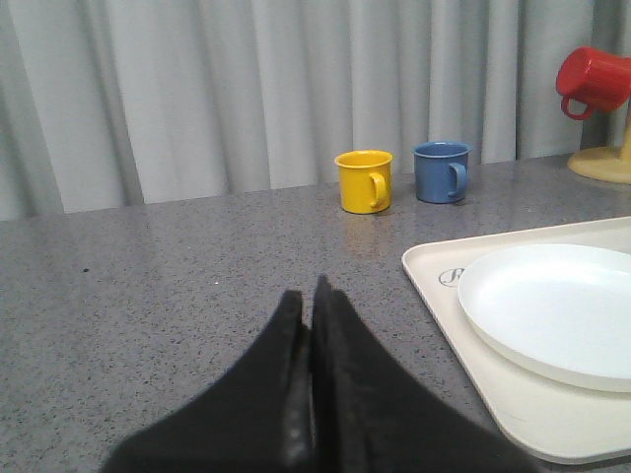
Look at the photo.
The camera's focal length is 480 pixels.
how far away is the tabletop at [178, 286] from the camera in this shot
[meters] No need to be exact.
0.51m.
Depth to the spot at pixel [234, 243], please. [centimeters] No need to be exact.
59cm.
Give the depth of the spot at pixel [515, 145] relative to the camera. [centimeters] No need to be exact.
79cm.
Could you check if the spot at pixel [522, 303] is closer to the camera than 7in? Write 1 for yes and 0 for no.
0
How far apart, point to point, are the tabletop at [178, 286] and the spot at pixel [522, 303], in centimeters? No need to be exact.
33cm.
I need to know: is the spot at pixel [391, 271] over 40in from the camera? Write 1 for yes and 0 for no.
0
